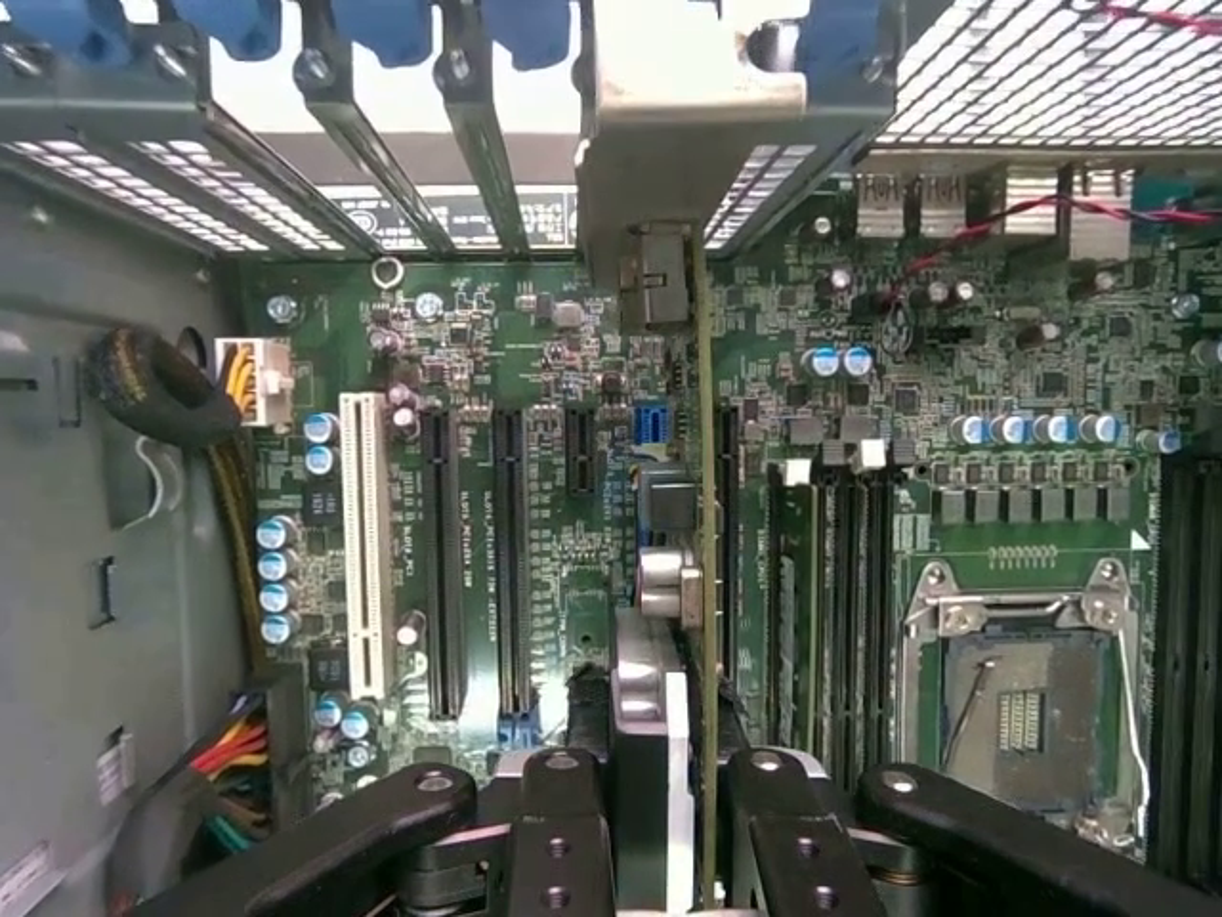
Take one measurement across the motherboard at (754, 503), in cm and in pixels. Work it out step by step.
Real span ≈ 27.5 cm
Edge pixels: (258, 474), (1157, 528)
Apparent span = sqrt((1157 - 258)^2 + (528 - 474)^2) = 901 px
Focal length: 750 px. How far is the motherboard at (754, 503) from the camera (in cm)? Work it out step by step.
Depth = focal length * real span / apparent span = 750 * 27.5 / 901 = 22.9 cm
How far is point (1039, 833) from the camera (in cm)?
8.8
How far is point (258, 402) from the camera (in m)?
0.194
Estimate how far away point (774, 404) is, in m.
0.224
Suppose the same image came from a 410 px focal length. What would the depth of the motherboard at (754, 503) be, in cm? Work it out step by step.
Depth = focal length * real span / apparent span = 410 * 27.5 / 901 = 12.5 cm
